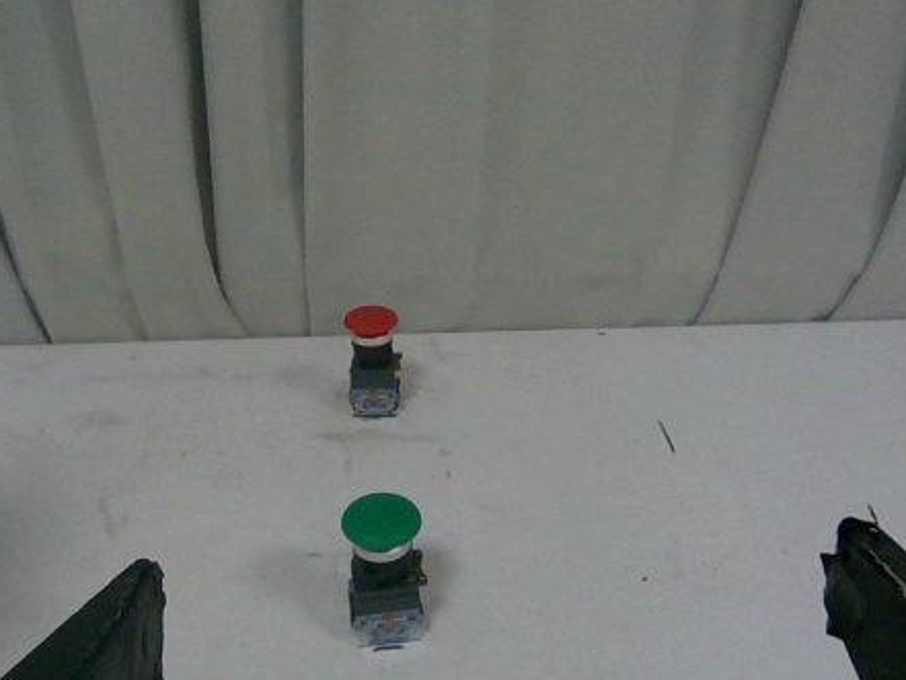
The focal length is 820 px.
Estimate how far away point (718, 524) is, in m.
0.494
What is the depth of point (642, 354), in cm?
66.9
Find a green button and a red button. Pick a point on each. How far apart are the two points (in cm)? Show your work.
Green button: pixel (383, 522), depth ≈ 39.4 cm
Red button: pixel (372, 319), depth ≈ 57.2 cm
Offset across the image ≈ 11.1 cm
Depth offset = 57.2 - 39.4 = 17.8 cm
Total distance = sqrt(offset across the image^2 + depth offset^2) = sqrt(11.1^2 + 17.8^2) = 21.0 cm
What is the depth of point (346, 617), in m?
0.440
